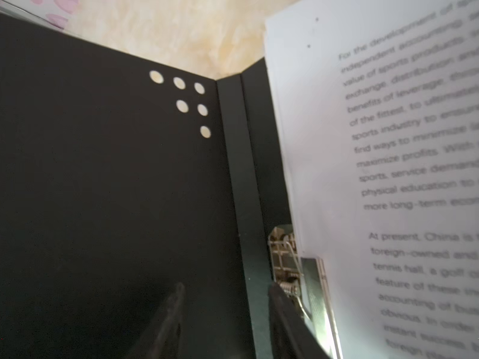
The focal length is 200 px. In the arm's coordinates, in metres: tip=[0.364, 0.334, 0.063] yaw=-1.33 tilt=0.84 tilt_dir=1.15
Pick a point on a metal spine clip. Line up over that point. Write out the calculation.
Metal spine clip: pixel (289, 264)
Spot straight below the gripper: (270, 264)
Offset right in the image ≈ 0.013 m
Offset up in the image ≈ 0.002 m
Image right, in the arm's axes = (cos(yaw), sin(yaw)) = (cos(-1.33), sin(-1.33)) = (0.238, -0.971)
Image up, in the arm's axes = (-sin(yaw), cos(yaw)) = (0.971, 0.238)
Move = offset right × image right + offset up × image up = 0.013 × (0.238, -0.971) + 0.002 × (0.971, 0.238) = (0.005, -0.012) m
New position = tip + move = (0.364, 0.334) + (0.005, -0.012) = (0.369, 0.322) m
Distance to move = √(0.005² + (-0.012)²) = 0.013 m
Lined up already (within 0.02 m)? 0.013 < 0.02, so yes
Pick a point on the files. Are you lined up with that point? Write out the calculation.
Files: pixel (405, 156)
Spot straight below the gripper: (270, 264)
Offset right in the image ≈ 0.065 m
Offset up in the image ≈ 0.060 m
Image right, in the arm's axes = (cos(yaw), sin(yaw)) = (cos(-1.33), sin(-1.33)) = (0.238, -0.971)
Image up, in the arm's axes = (-sin(yaw), cos(yaw)) = (0.971, 0.238)
Move = offset right × image right + offset up × image up = 0.065 × (0.238, -0.971) + 0.060 × (0.971, 0.238) = (0.074, -0.049) m
New position = tip + move = (0.364, 0.334) + (0.074, -0.049) = (0.438, 0.285) m
Distance to move = √(0.074² + (-0.049)²) = 0.089 m
Lined up (within 0.02 m)? 0.089 ≥ 0.02, so no
